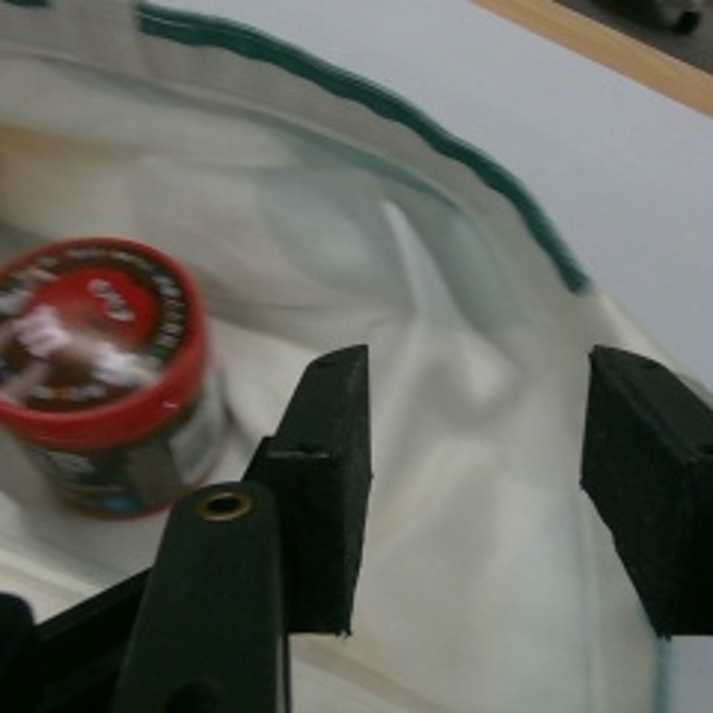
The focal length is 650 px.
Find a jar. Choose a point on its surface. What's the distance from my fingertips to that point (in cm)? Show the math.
Where the fingertips would meet: at (474, 393), depth ≈ 11.2 cm
Jar: at (84, 378), depth ≈ 16.7 cm
Ahead = object depth - fingertip depth = 16.7 - 11.2 = 5.5 cm
Right of the fingertips ≈ -9.7 cm
Down from the fingertips ≈ -0.1 cm
Distance = √(ahead² + right² + down²) = √(5.5² + (-9.7)² + (-0.1)²) = 11.2 cm
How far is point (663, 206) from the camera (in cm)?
36.2
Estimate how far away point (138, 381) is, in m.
0.17
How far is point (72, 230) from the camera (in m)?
0.25
